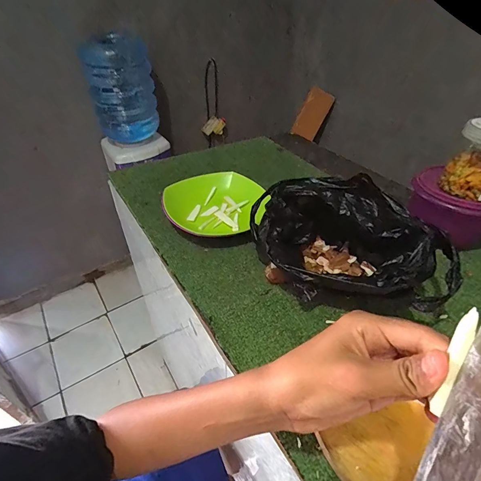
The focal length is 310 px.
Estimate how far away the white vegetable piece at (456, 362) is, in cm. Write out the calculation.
Endpoints: (476, 308), (431, 412)
Physical size ~ 6.2 cm
Apparent size = sqrt((476 - 431)**2 + (412 - 308)**2) = 113 px
Depth = focal length * physical size / apparent size = 310 * 6.2 / 113 = 17.0 cm
